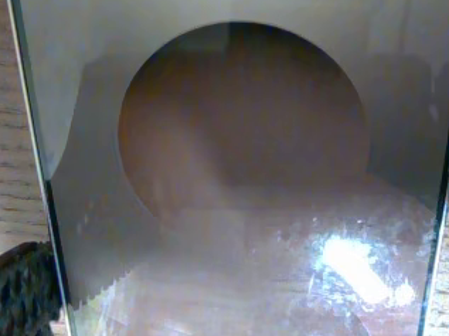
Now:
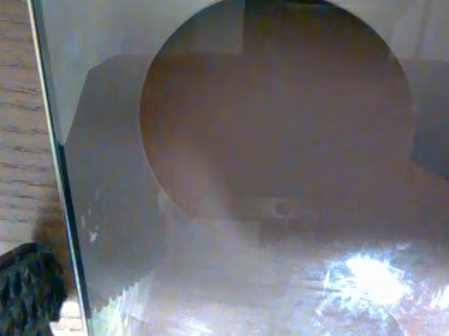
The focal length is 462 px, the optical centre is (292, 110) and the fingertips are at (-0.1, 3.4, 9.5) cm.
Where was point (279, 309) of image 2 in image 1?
[251, 310]
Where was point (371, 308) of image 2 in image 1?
[335, 307]
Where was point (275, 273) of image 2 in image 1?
[246, 276]
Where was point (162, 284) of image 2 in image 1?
[140, 288]
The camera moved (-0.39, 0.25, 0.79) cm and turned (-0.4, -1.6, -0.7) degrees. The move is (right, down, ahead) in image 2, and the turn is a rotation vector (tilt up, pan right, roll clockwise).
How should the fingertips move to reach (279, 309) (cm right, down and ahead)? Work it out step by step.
In image 1: (251, 310)
Lens distortion: small
Corrected for the turn = (251, 310) rotated by (0.4, 1.6, 0.7) degrees = (262, 305)
Shift in x = 262 - 279 = -17 px
Pixels from centre = 262 - 292 = -30 px
Depth = (focal length * move right - pixels from centre * move ahead) / shift = (462 * (-0.39) - (-30) * 0.79) / (-17) = (-180.18 - (-23.7)) / (-17) = -156.48 / (-17) = 9.2 cm
Right of the camera = (x - centre x) * depth / focal length = (279 - 292) * 9.2 / 462 = -0.3 cm
Down from the camera = (y - centre y) * depth / focal length = (309 - 110) * 9.2 / 462 = 4.0 cm
Offset = (right, down, depth) - fingertips = (-0.3, 4.0, 9.2) - (-0.1, 3.4, 9.5) = (-0.2, 0.6, -0.3) cm
Between the fingers? yes
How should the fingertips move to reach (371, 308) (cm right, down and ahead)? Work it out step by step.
In image 1: (335, 307)
Lens distortion: small
Corrected for the turn = (335, 307) rotated by (0.4, 1.6, 0.7) degrees = (346, 304)
Shift in x = 346 - 371 = -25 px
Pixels from centre = 346 - 292 = 54 px
Depth = (focal length * move right - pixels from centre * move ahead) / shift = (462 * (-0.39) - 54 * 0.79) / (-25) = (-180.18 - 42.66) / (-25) = -222.84 / (-25) = 8.9 cm
Right of the camera = (x - centre x) * depth / focal length = (371 - 292) * 8.9 / 462 = 1.5 cm
Down from the camera = (y - centre y) * depth / focal length = (308 - 110) * 8.9 / 462 = 3.8 cm
Offset = (right, down, depth) - fingertips = (1.5, 3.8, 8.9) - (-0.1, 3.4, 9.5) = (1.6, 0.4, -0.6) cm
Between the fingers? yes
